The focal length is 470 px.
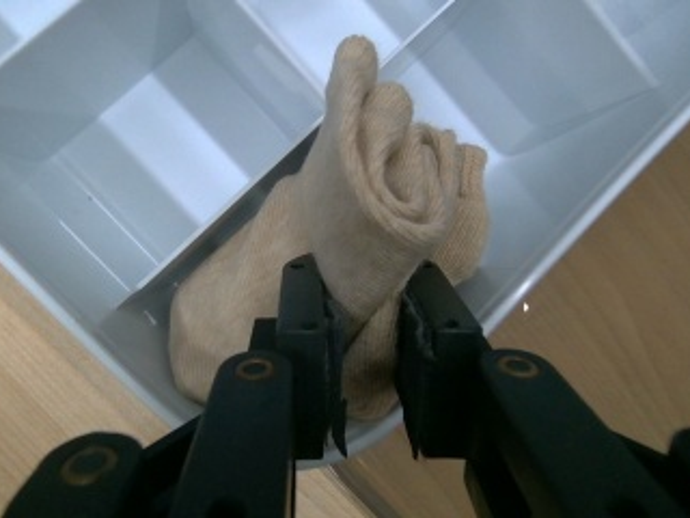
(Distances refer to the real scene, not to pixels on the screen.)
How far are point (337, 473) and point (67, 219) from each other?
0.443ft

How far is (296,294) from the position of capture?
8.1 centimetres

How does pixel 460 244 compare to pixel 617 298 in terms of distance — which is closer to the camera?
pixel 460 244

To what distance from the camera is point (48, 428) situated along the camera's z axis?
161 millimetres

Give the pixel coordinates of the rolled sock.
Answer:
(378, 216)

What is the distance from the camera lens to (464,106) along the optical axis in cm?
19.1

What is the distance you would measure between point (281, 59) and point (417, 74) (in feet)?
0.254

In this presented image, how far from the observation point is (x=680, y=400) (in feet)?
0.688

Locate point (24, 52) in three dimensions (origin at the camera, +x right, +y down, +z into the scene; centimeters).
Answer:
(-8.0, -5.2, 11.1)

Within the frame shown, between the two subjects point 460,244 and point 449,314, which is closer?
point 449,314

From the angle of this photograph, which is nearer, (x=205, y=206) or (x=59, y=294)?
(x=59, y=294)

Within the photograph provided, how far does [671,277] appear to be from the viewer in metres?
0.209

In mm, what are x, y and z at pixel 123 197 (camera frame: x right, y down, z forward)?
(-80, -22, 165)

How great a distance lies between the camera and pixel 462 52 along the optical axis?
19.0 centimetres

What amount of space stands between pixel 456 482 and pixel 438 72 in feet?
0.539

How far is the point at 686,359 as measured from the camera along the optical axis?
0.210 m

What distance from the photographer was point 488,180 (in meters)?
0.190

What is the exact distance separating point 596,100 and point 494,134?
0.039 m
